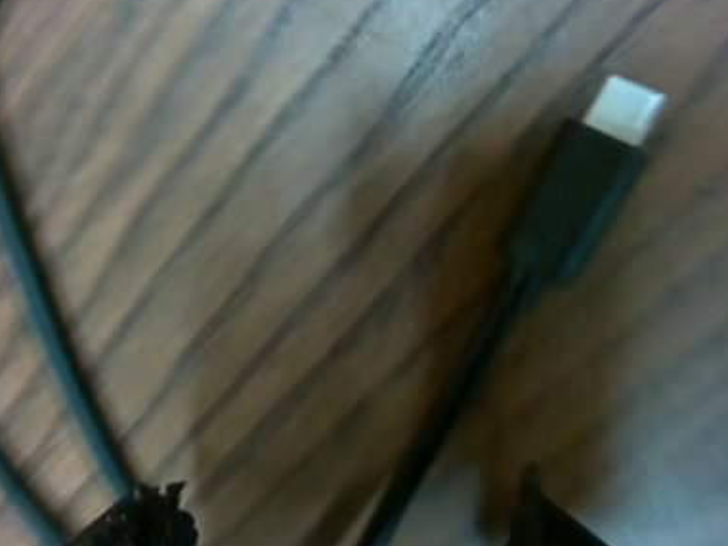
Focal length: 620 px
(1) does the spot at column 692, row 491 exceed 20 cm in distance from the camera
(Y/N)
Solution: N
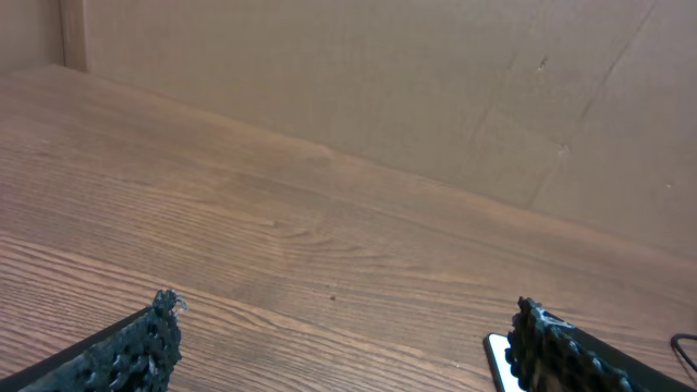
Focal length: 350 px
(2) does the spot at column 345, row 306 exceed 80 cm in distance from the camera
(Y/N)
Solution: N
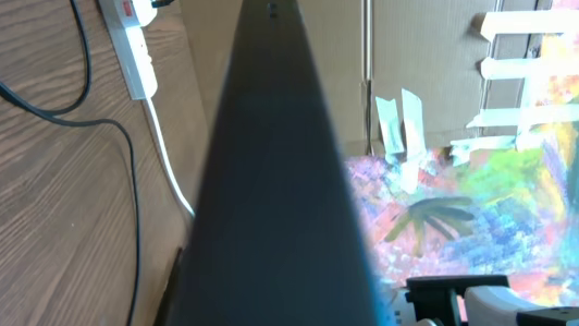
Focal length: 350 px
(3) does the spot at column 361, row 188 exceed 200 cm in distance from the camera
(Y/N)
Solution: N
